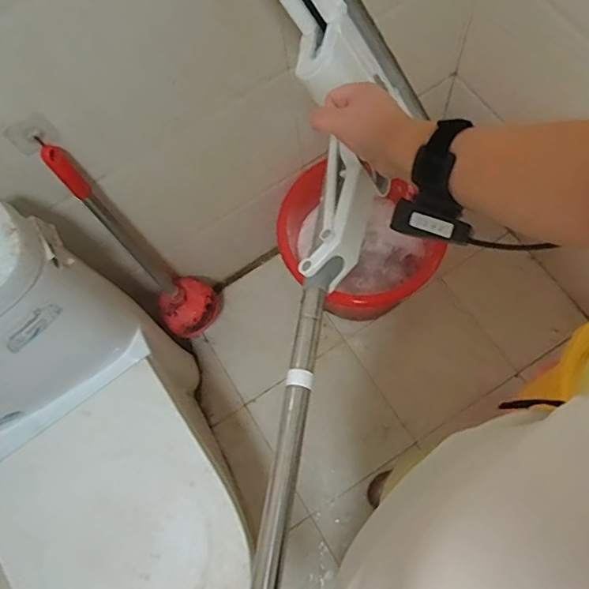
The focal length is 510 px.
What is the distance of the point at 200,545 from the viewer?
0.785 metres

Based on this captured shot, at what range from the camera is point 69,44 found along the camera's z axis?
0.618m

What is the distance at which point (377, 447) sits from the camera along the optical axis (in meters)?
1.266

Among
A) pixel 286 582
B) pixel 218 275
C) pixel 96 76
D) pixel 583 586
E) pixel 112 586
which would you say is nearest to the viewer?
pixel 583 586

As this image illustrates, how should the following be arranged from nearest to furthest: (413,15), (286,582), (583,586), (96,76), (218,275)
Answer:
1. (583,586)
2. (96,76)
3. (413,15)
4. (286,582)
5. (218,275)

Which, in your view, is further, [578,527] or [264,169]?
[264,169]

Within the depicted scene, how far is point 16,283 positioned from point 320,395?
0.818 meters

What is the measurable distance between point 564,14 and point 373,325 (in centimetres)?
78.3

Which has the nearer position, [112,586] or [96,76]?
[96,76]

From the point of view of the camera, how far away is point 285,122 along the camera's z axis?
1020 millimetres

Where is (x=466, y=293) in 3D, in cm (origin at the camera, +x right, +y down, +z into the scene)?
(45.2, -0.3, 134.3)

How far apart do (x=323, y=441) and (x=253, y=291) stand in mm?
428

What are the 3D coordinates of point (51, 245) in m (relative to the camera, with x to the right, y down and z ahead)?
(-0.336, -0.068, 0.706)

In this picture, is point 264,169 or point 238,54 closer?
point 238,54

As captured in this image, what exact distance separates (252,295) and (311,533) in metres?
0.609

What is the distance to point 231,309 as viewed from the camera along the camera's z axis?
1.371 meters

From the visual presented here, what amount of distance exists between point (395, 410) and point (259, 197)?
62.6 centimetres

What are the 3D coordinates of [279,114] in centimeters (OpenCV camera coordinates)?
(-3.0, -35.0, 99.1)

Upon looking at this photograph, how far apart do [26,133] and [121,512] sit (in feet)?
1.896

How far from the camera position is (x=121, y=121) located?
0.779m

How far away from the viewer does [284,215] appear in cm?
107.1

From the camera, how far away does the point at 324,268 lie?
0.492 metres

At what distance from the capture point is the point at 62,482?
0.806 m
